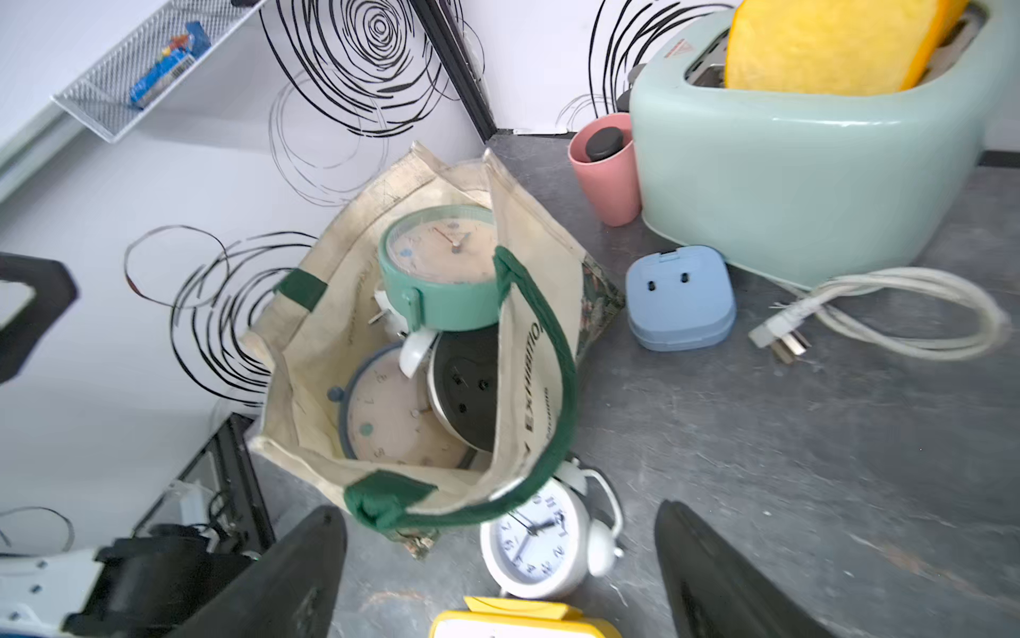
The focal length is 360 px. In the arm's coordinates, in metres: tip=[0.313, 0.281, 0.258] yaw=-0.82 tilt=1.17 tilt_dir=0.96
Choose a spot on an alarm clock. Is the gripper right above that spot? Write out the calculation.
Alarm clock: pixel (543, 543)
Where the gripper would land: (646, 584)
Offset right in the picture ≈ -0.070 m
Offset up in the picture ≈ 0.024 m
Picture right, in the arm's axes = (cos(yaw), sin(yaw)) = (cos(-0.82), sin(-0.82)) = (0.682, -0.731)
Picture up, in the arm's axes = (-sin(yaw), cos(yaw)) = (0.731, 0.682)
Move = offset right · picture right + offset up · picture up = -0.070 · (0.682, -0.731) + 0.024 · (0.731, 0.682) = (-0.030, 0.068) m
New position = tip + move = (0.313, 0.281) + (-0.030, 0.068) = (0.283, 0.349) m
Distance to move = √((-0.030)² + 0.068²) = 0.074 m
Lined up (within 0.02 m)? 0.074 ≥ 0.02, so no
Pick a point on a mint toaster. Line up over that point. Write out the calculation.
Mint toaster: pixel (816, 187)
Where the gripper would land: (646, 584)
Offset right in the picture ≈ 0.175 m
Offset up in the picture ≈ 0.198 m
Picture right, in the arm's axes = (cos(yaw), sin(yaw)) = (cos(-0.82), sin(-0.82)) = (0.682, -0.731)
Picture up, in the arm's axes = (-sin(yaw), cos(yaw)) = (0.731, 0.682)
Move = offset right · picture right + offset up · picture up = 0.175 · (0.682, -0.731) + 0.198 · (0.731, 0.682) = (0.264, 0.007) m
New position = tip + move = (0.313, 0.281) + (0.264, 0.007) = (0.577, 0.288) m
Distance to move = √(0.264² + 0.007²) = 0.264 m
Lined up before the move (within 0.02 m)? 0.264 ≥ 0.02, so no
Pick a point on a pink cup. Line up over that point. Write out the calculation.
Pink cup: pixel (607, 178)
Where the gripper would land: (646, 584)
Offset right in the picture ≈ 0.051 m (measured parallel to the ground, though from here the point appears left of the landing spot)
Offset up in the picture ≈ 0.337 m
Picture right, in the arm's axes = (cos(yaw), sin(yaw)) = (cos(-0.82), sin(-0.82)) = (0.682, -0.731)
Picture up, in the arm's axes = (-sin(yaw), cos(yaw)) = (0.731, 0.682)
Move = offset right · picture right + offset up · picture up = 0.051 · (0.682, -0.731) + 0.337 · (0.731, 0.682) = (0.281, 0.193) m
New position = tip + move = (0.313, 0.281) + (0.281, 0.193) = (0.594, 0.474) m
Distance to move = √(0.281² + 0.193²) = 0.341 m
Lined up before the move (within 0.02 m)? 0.341 ≥ 0.02, so no
